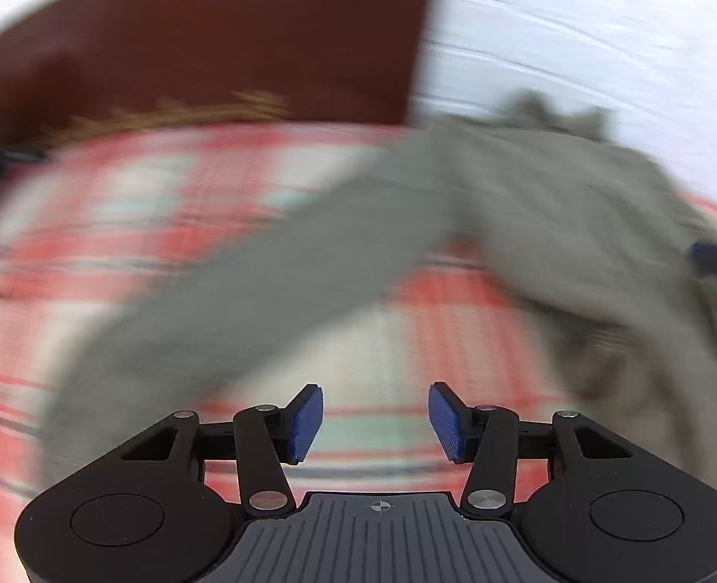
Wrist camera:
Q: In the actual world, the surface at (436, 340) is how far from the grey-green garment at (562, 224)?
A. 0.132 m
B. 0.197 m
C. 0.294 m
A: B.
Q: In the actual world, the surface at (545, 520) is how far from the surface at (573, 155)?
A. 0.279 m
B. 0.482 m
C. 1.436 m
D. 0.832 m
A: B.
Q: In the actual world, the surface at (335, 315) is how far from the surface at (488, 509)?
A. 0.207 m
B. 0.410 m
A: A.
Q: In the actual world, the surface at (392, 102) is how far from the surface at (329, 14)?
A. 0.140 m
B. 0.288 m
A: A.
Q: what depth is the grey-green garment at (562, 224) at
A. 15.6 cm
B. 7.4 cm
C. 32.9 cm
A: C.
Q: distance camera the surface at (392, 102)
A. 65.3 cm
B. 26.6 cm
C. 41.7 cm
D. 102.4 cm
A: C.
